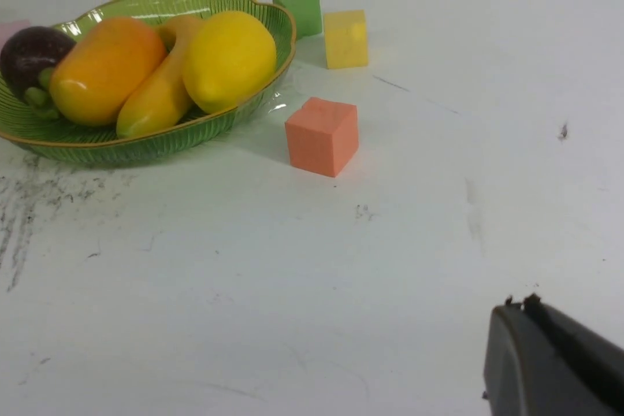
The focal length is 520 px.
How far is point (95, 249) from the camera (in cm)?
31.6
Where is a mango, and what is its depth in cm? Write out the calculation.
Position in the image: (119, 52)
Opposite edges: (66, 118), (142, 21)
Size in pixels = √((142 - 66)² + (118 - 21)²) = 123 px
True size ≈ 9.5 cm
Distance = focal length · true size / size in pixels = 520 · 9.5 / 123 = 40.2 cm
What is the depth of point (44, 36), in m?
0.40
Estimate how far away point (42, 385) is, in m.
0.25
